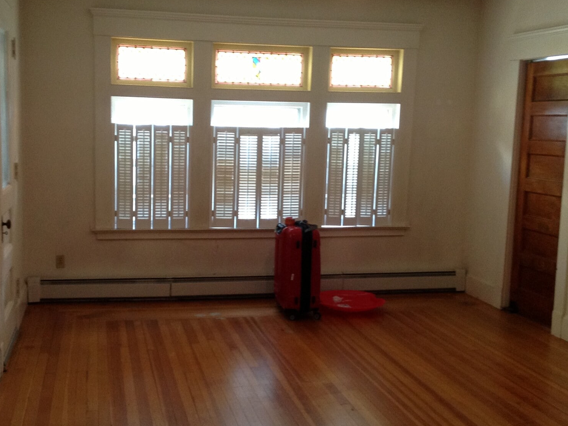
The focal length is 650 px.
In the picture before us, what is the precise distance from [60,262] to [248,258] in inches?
63.8

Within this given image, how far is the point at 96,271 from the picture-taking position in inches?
215

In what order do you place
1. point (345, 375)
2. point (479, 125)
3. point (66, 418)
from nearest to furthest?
point (66, 418), point (345, 375), point (479, 125)

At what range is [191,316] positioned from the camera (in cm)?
518

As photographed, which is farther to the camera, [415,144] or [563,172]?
[415,144]

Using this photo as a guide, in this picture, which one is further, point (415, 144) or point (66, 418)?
point (415, 144)

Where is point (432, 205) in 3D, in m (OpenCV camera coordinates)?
(1.39, -0.07, 6.20)

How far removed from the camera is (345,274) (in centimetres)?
604

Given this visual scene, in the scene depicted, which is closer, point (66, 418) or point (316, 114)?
point (66, 418)

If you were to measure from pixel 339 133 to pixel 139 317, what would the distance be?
237 cm

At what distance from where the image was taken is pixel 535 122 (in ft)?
17.6

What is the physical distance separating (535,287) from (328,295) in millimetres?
1688

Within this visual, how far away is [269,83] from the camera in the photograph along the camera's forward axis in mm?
5713

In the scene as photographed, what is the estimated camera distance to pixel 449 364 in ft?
14.3

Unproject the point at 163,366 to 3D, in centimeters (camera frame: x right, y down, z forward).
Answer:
(-76, 97, 408)

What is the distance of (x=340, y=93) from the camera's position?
583cm

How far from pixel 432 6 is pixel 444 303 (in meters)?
2.66

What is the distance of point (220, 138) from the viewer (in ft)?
18.4

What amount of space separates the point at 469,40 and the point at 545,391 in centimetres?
339

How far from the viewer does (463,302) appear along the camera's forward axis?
5.94 meters

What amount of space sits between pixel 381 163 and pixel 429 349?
1964 millimetres

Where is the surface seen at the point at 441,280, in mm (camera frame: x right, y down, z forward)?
(1490, 643, 6270)

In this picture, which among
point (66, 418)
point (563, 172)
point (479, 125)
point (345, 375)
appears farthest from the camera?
point (479, 125)
